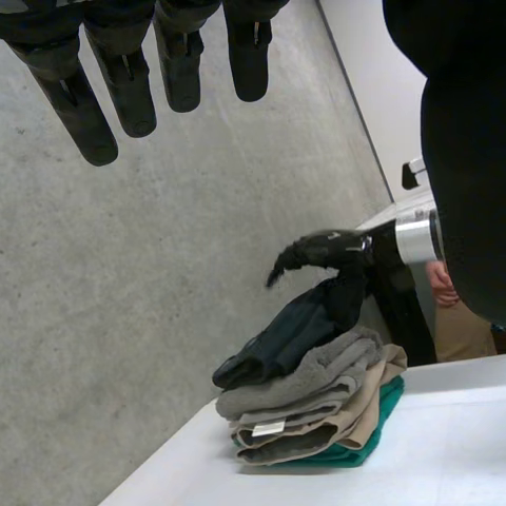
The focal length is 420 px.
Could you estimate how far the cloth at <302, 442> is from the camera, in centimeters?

I'd estimate 52.4 centimeters.

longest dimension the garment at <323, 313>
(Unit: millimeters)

256 millimeters or so.

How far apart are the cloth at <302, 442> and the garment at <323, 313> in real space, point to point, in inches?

About 6.7 inches apart.

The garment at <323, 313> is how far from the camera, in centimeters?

I'd say 58.2 centimeters.

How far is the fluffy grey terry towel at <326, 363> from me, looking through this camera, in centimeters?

I'd estimate 51.5 centimeters.

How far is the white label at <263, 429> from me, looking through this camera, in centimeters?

It's roughly 53.8 centimeters from the lens.

